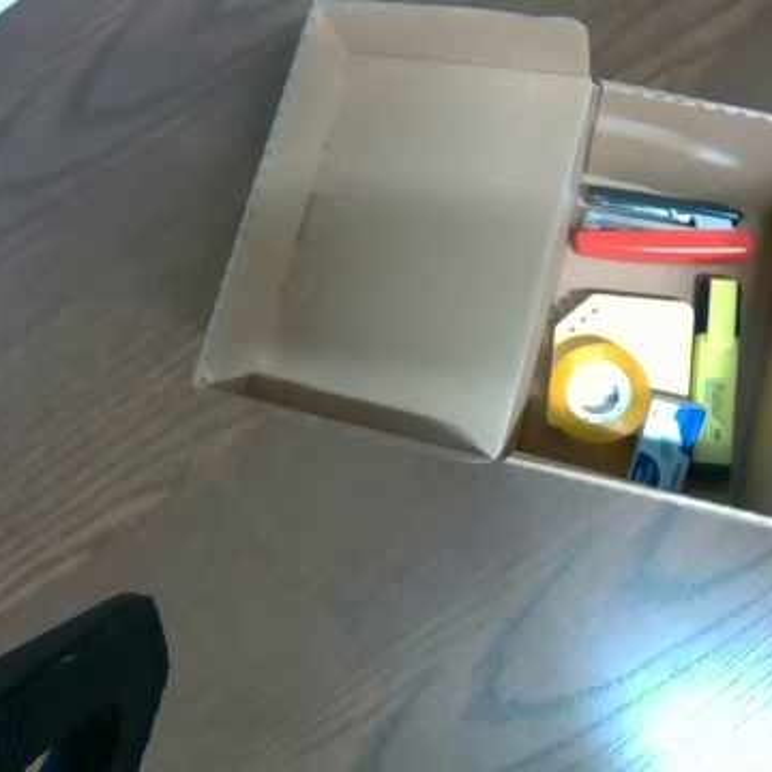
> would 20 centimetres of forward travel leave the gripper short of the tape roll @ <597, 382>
yes
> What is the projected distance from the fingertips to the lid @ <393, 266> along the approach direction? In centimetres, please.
That'd be 25.2 centimetres.
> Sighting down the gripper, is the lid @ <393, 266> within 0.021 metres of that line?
no
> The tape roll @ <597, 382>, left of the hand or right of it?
For the tape roll @ <597, 382>, it's right.
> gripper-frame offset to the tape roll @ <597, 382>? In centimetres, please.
The gripper should go 6.8 centimetres right, 10.0 centimetres down and 28.5 centimetres forward.
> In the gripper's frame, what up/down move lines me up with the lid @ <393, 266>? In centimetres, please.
The up/down move of the end effector in its own frame that lines it up with the lid @ <393, 266> is 2.3 centimetres down.
